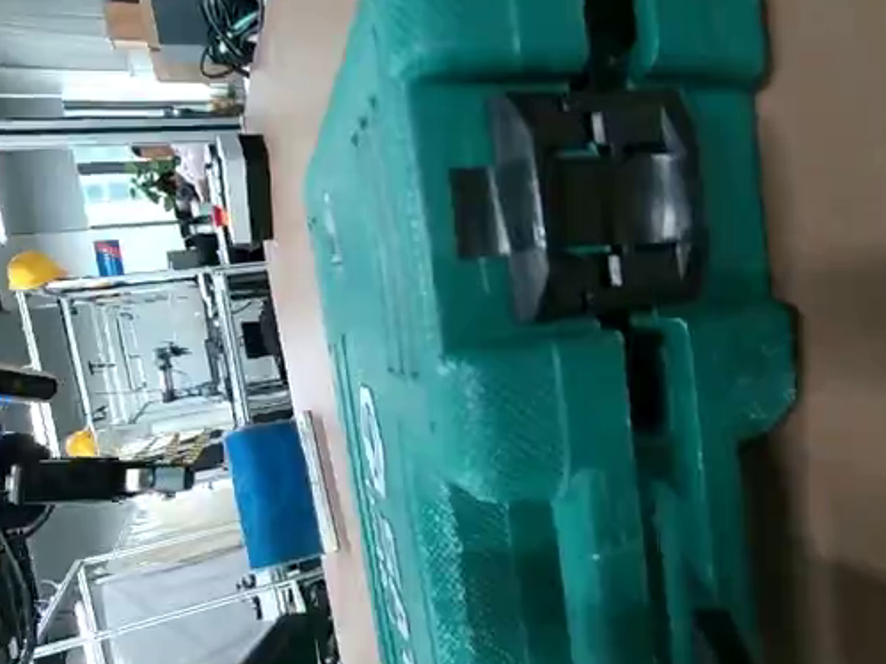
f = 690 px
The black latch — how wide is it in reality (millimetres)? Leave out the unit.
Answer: 52
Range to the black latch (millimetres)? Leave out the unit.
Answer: 139
